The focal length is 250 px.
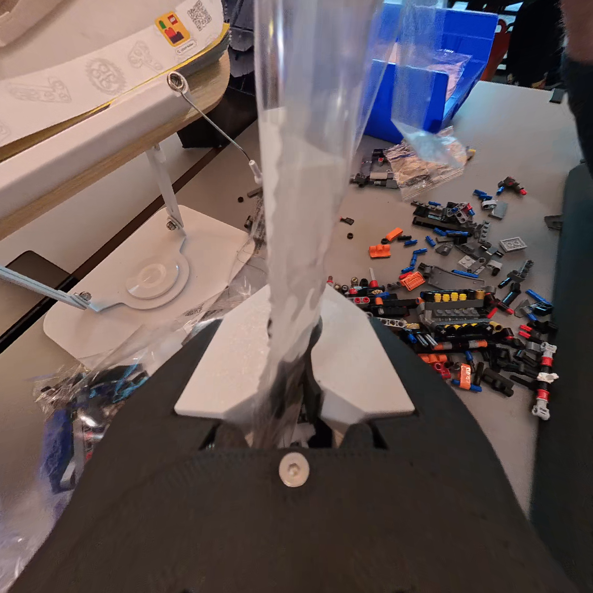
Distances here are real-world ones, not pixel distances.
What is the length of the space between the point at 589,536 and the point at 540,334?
0.498 ft

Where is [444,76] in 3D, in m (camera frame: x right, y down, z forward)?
(0.182, -0.270, 0.306)

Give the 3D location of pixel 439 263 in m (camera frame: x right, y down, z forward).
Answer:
(0.171, -0.040, 0.297)

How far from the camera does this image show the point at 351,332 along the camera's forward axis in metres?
0.09

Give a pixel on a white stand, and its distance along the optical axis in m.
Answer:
(141,276), 0.300 m

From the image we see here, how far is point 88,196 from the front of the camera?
39.4 centimetres

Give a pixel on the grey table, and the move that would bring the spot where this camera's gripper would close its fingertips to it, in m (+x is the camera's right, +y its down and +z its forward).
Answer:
(500, 125), offset (0.341, -0.271, 0.264)

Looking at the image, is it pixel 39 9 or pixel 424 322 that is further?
pixel 424 322

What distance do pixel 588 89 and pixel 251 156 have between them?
1.256ft

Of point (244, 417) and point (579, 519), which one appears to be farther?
point (579, 519)

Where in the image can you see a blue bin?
[417, 80]

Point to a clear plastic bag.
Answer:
(304,134)

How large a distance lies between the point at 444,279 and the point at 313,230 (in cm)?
26.7

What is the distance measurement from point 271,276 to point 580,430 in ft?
0.91

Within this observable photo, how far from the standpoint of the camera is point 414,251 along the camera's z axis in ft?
0.99

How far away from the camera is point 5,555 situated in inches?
7.53

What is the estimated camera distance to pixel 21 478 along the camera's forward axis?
0.22m

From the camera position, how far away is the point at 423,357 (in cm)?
23.9

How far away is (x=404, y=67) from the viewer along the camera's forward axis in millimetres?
180

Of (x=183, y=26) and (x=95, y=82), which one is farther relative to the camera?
(x=183, y=26)

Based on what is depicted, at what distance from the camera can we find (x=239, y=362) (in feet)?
0.25
